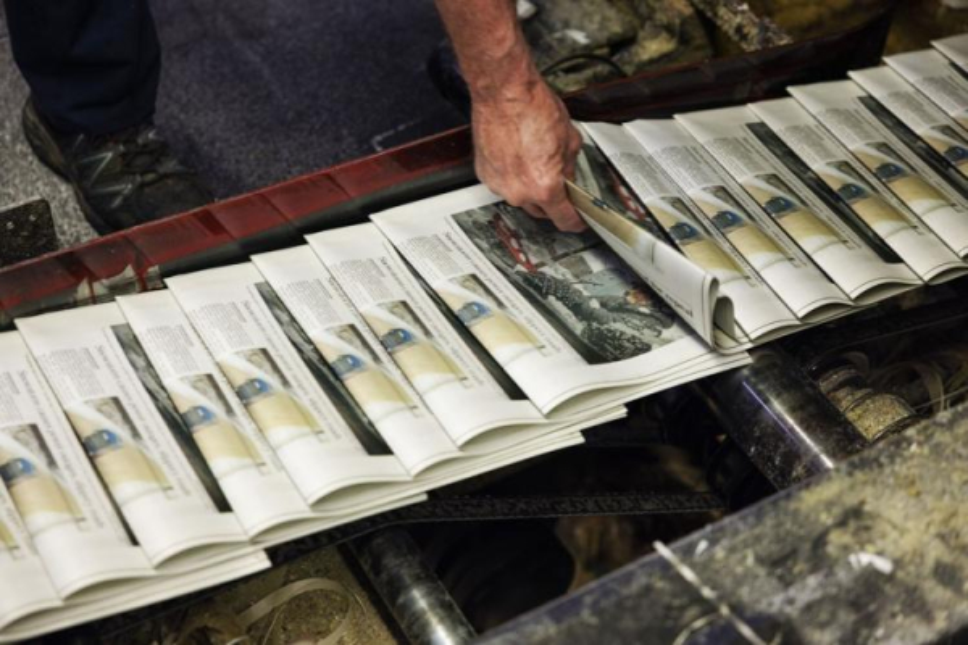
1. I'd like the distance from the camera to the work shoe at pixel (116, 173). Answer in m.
Around 2.10m.
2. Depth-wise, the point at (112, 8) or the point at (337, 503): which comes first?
The point at (337, 503).
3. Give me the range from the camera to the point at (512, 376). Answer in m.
Around 1.59m.
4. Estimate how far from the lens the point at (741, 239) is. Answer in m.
Around 1.74m.
